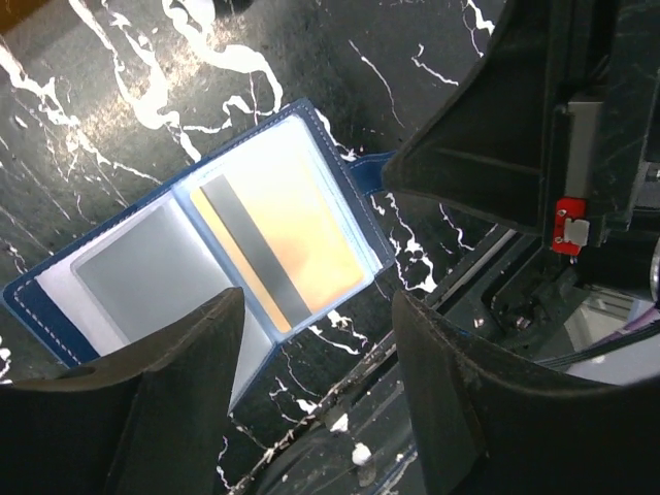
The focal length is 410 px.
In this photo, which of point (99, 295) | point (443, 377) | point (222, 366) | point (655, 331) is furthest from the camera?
point (655, 331)

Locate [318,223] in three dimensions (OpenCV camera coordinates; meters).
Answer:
(-0.002, -0.014, 0.207)

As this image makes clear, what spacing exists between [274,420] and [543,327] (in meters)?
0.209

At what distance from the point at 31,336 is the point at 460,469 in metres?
0.184

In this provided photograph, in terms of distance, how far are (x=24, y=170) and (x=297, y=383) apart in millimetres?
169

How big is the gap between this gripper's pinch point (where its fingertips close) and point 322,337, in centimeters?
9.0

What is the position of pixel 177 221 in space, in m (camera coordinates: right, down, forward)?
(-0.065, -0.013, 0.182)

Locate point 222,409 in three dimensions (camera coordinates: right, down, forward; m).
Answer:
(-0.030, 0.048, 0.121)

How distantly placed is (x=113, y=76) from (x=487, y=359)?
0.594ft

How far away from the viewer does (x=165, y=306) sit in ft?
0.616

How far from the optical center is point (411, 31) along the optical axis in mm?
222

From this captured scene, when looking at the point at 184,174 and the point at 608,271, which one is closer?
the point at 184,174

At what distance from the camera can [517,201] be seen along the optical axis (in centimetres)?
15.0

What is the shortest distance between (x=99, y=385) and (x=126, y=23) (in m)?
0.169

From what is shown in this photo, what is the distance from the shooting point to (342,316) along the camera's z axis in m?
0.236

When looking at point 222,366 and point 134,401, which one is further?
point 222,366

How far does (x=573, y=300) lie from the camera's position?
1.007ft

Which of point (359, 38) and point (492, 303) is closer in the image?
point (359, 38)

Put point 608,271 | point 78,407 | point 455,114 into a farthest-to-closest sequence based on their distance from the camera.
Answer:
1. point 608,271
2. point 455,114
3. point 78,407

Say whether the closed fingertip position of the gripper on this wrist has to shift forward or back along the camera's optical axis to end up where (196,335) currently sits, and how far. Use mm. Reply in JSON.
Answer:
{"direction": "back", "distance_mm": 53}

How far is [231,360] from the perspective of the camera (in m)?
0.133

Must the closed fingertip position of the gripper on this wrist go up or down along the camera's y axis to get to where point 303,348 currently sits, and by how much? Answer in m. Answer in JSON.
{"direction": "down", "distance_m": 0.037}

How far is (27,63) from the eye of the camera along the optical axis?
16.0cm

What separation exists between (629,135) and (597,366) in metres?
0.314

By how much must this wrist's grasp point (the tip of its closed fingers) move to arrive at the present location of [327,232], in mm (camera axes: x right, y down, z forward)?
(4, -28, 61)

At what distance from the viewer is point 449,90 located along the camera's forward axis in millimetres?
238

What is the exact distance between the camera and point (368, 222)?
0.223m
